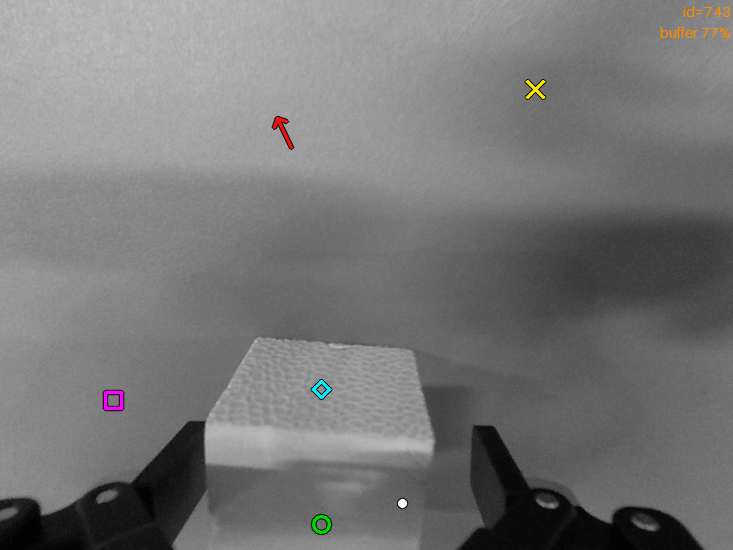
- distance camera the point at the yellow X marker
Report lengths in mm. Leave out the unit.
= 137
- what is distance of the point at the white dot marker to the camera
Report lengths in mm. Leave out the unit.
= 116
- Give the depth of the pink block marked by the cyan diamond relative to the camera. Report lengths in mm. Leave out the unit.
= 132
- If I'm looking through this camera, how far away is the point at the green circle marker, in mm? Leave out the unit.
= 118
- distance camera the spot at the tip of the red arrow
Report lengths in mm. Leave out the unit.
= 140
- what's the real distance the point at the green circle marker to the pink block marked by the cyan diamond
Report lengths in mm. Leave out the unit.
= 36
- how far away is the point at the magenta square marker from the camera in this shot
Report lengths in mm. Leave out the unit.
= 177
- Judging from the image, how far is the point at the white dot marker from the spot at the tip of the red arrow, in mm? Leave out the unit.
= 118
